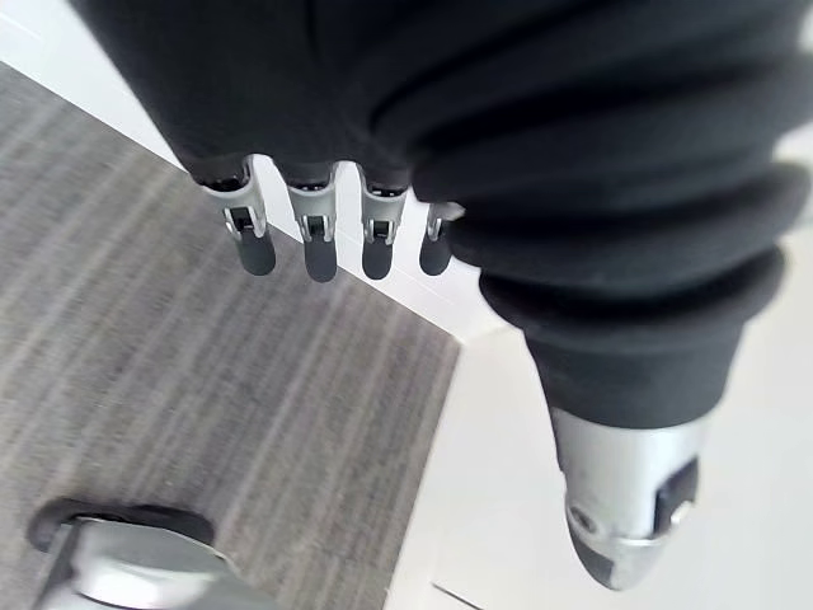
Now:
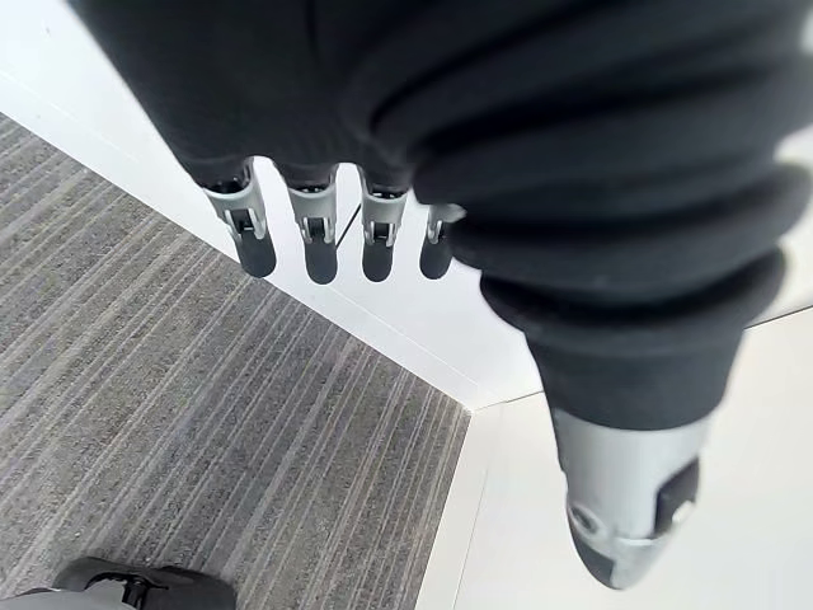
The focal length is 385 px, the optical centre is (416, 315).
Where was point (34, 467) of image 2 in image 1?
[46, 405]
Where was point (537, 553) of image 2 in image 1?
[526, 461]
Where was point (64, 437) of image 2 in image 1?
[72, 377]
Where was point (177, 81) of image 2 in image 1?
on the gripper
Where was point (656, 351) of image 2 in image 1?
on the gripper
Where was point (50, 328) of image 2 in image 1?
[41, 269]
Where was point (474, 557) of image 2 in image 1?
[468, 468]
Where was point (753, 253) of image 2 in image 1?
on the gripper
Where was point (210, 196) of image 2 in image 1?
on the gripper
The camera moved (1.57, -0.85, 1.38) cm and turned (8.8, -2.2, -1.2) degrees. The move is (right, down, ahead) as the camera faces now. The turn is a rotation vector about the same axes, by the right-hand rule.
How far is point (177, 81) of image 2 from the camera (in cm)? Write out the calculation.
Same point in image 1: it moves with the camera, so can't triangulate
Estimated depth ≈ 6.7 cm
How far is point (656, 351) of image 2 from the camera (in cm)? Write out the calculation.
Same point in image 1: it moves with the camera, so can't triangulate
Estimated depth ≈ 6.0 cm
